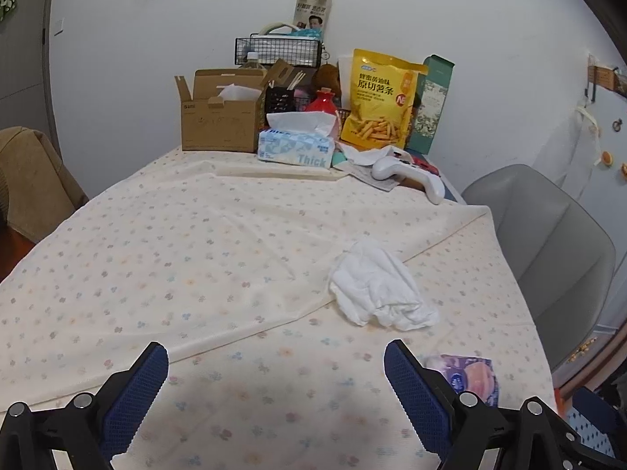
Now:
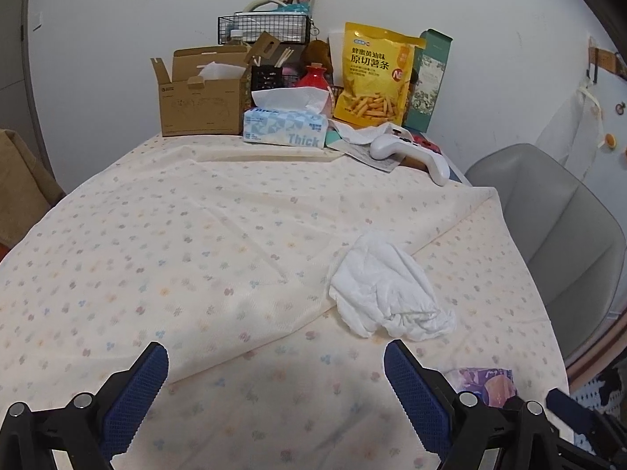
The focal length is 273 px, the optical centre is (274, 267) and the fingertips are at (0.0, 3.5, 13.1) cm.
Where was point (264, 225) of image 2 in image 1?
[276, 232]
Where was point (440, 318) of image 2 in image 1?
[423, 310]
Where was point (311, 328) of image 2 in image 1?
[314, 315]
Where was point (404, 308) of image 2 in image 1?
[391, 300]
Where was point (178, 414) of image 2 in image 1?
[199, 380]
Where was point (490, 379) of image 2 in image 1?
[470, 364]
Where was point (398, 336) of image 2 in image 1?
[387, 325]
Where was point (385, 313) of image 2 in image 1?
[376, 304]
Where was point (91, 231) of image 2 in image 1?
[120, 230]
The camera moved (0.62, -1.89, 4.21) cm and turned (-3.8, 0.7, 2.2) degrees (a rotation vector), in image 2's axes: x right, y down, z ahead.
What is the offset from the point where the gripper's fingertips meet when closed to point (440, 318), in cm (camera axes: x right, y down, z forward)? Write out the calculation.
Match in image 1: (423, 310)
Lens distortion: too large to triangulate
Estimated depth ~ 17.8 cm
Right of the camera ~ 12.7 cm
Down from the camera ~ 3.9 cm
Offset = (right, down, depth) - fingertips = (12.7, 3.9, 17.8) - (0.0, 3.5, 13.1) = (12.7, 0.4, 4.7) cm
Would the fingertips close on that exact spot? no
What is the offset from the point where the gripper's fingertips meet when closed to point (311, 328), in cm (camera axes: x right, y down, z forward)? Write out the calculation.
Match in image 1: (314, 315)
Lens distortion: small
With the camera's turn undone = (314, 315) rotated by (3.8, -0.7, -2.2) degrees = (312, 295)
Shift in y = 295 - 328 = -33 px
Pixels from centre = 295 - 267 = 28 px
Depth = (focal length * move down - pixels from centre * move ahead) / shift = (273 * (-1.89) - 28 * 4.21) / (-33) = (-515.97 - 117.88) / (-33) = -633.85 / (-33) = 19.2 cm
Right of the camera = (x - centre x) * depth / focal length = (311 - 274) * 19.2 / 273 = 2.6 cm
Down from the camera = (y - centre y) * depth / focal length = (328 - 267) * 19.2 / 273 = 4.3 cm
Offset = (right, down, depth) - fingertips = (2.6, 4.3, 19.2) - (0.0, 3.5, 13.1) = (2.6, 0.8, 6.1) cm
Would the fingertips close on that exact spot? no
